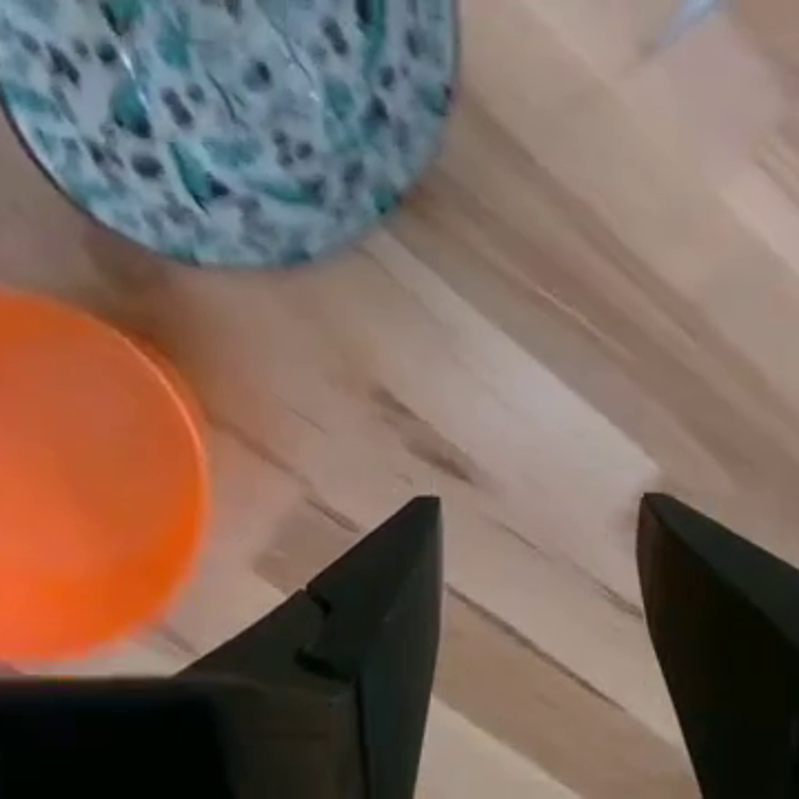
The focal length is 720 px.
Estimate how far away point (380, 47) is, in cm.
21.3
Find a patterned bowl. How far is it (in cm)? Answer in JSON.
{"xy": [231, 120], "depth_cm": 23.3}
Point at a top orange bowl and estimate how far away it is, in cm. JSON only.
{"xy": [1, 484], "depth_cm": 24.6}
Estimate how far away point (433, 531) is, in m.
0.09
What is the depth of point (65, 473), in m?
0.25
